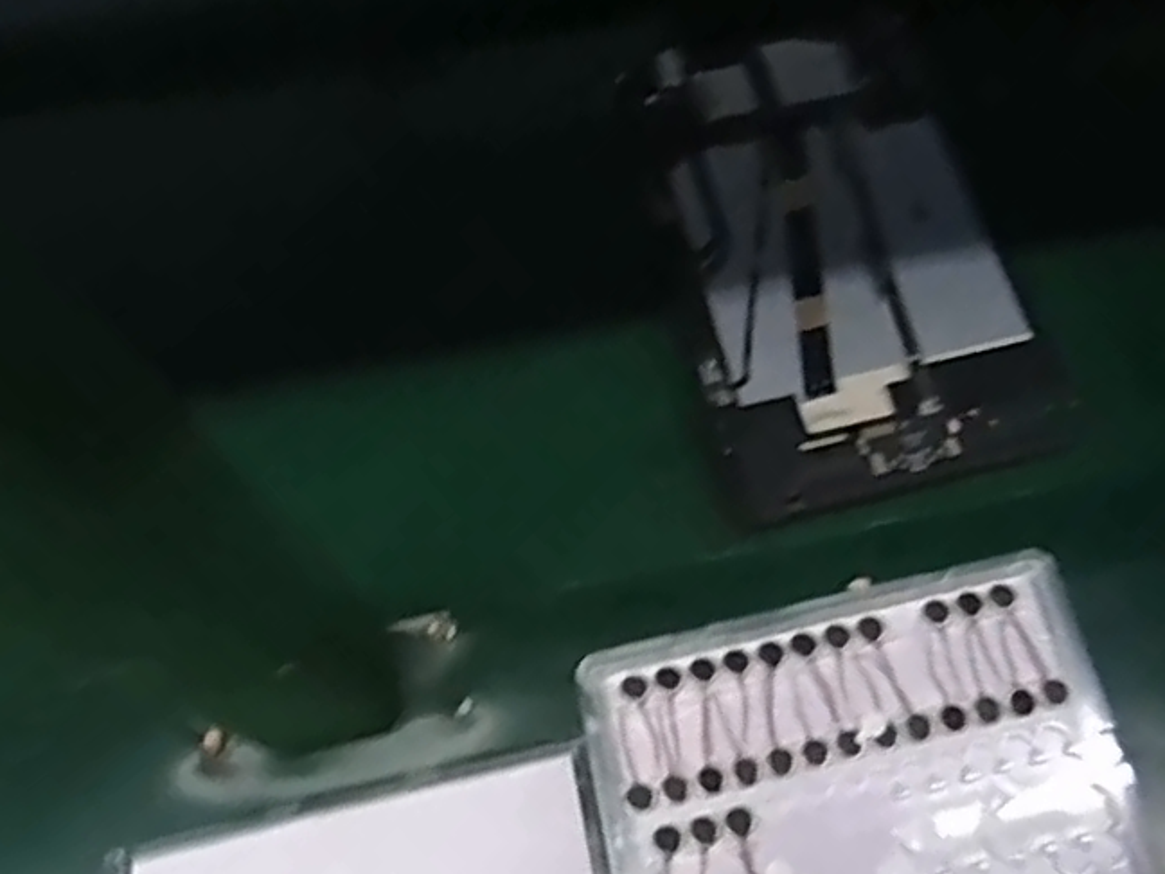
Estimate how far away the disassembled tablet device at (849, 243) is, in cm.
46.1
